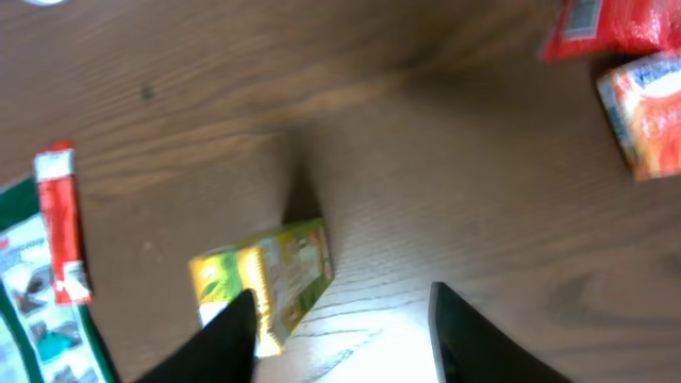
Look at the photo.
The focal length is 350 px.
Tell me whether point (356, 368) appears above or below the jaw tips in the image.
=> below
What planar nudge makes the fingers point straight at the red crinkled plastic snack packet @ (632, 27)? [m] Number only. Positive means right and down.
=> 0.187, -0.075
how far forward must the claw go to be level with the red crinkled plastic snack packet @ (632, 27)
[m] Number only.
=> 0.171
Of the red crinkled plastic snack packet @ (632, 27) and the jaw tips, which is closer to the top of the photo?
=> the red crinkled plastic snack packet @ (632, 27)
